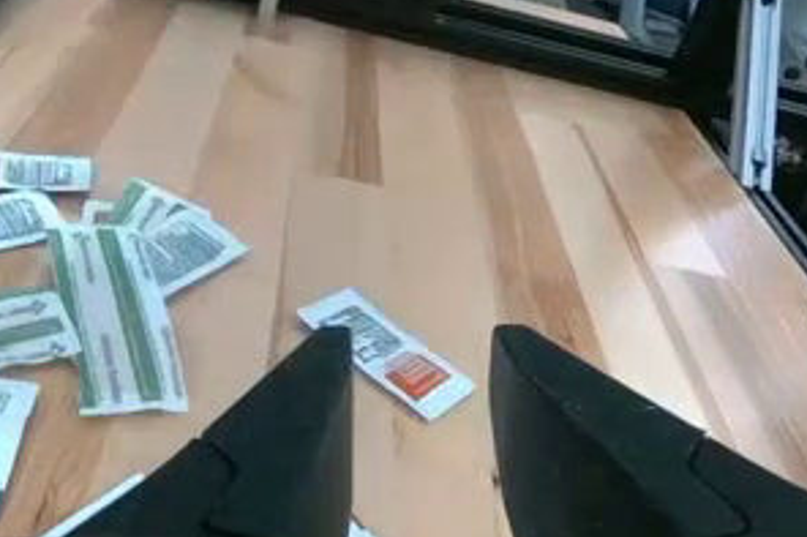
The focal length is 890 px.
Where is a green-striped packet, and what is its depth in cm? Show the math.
Location: (132, 369)
Edge pixels: (78, 327), (166, 310)
Size in the image = √((166 − 78)² + (327 − 310)²) = 90 px
True size ≈ 3.1 cm
Depth = focal length × true size / size in the image = 890 × 3.1 / 90 = 30.7 cm
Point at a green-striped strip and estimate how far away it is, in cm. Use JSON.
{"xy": [126, 287], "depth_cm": 31.5}
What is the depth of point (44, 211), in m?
0.341
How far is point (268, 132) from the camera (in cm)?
44.6
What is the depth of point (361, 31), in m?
0.605
